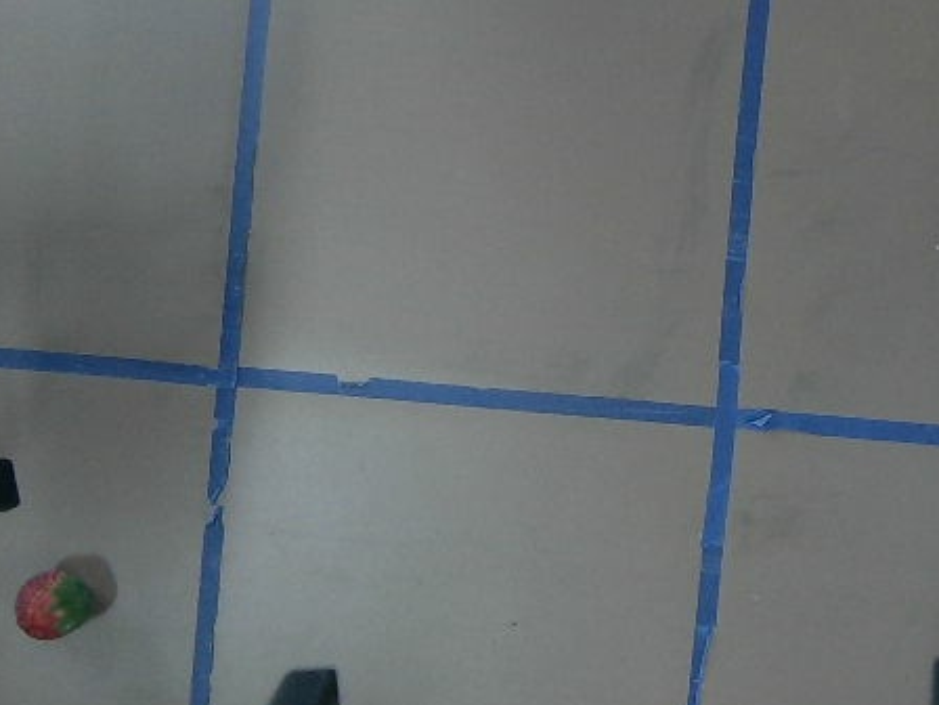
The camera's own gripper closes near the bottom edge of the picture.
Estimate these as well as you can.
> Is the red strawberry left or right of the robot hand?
left
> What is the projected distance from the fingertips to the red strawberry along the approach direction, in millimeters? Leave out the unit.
284
